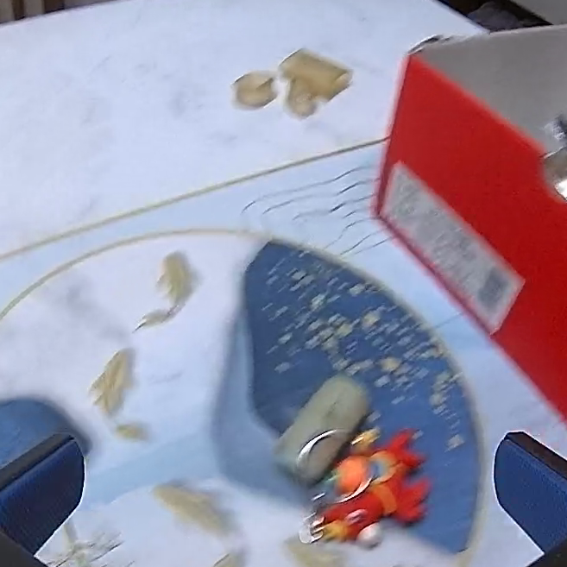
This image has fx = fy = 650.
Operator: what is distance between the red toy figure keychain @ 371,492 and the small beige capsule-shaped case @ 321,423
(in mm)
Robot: ~36 millimeters
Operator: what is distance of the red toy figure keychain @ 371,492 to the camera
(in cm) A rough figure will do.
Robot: ~25 centimeters
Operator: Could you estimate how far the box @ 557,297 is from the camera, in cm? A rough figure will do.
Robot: ~28 centimeters
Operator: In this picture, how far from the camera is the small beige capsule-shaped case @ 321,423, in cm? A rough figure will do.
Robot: ~27 centimeters
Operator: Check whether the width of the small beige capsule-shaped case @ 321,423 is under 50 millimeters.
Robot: Yes
